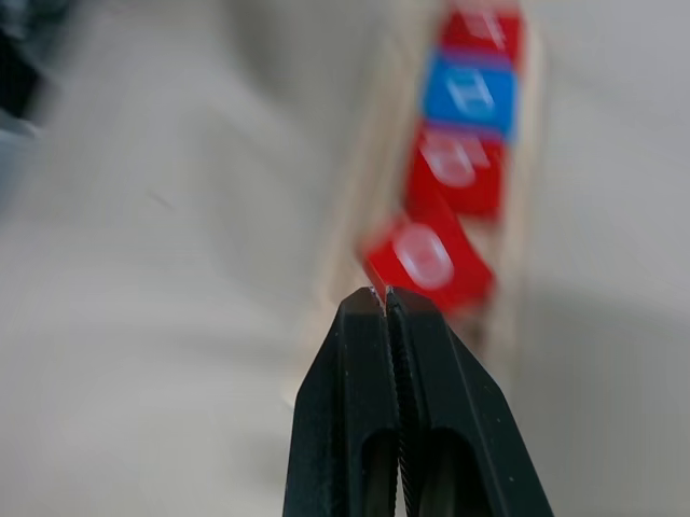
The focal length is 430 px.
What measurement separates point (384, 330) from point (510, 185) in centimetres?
9.1

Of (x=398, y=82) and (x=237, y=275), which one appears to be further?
(x=398, y=82)

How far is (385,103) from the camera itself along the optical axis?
0.518ft

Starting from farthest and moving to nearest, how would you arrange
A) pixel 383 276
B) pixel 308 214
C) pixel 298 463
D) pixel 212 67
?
pixel 212 67, pixel 308 214, pixel 383 276, pixel 298 463

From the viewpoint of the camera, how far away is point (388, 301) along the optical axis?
9.0 centimetres

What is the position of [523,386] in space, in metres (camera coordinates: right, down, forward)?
(0.053, 0.037, 0.122)

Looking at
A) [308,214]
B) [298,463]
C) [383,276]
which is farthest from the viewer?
[308,214]

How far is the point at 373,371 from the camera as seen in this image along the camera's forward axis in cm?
6.7

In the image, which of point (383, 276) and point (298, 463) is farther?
point (383, 276)

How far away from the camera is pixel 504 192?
140 mm

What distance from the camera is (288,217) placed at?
145mm

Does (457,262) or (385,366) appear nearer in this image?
(385,366)

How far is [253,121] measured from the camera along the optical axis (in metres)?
0.160

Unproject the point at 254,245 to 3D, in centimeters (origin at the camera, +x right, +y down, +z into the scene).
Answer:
(-2.8, -0.5, 14.2)

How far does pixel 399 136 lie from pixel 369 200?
2.8 cm

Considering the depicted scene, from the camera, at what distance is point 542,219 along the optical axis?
141mm

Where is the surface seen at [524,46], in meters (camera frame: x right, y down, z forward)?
(0.072, -0.083, 0.164)

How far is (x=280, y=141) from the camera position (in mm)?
156

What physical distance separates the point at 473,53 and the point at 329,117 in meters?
0.061

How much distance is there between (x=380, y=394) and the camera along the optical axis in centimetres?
6.3

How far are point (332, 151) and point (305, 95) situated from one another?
28 mm

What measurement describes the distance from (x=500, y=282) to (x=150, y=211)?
11.9 centimetres

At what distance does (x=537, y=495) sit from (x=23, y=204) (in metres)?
0.175
